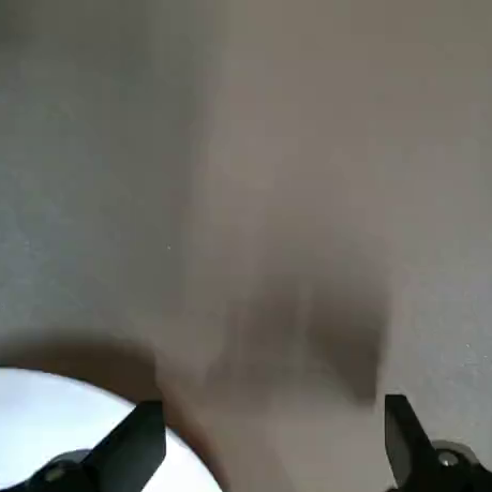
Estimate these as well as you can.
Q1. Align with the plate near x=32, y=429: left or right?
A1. I'm going with left.

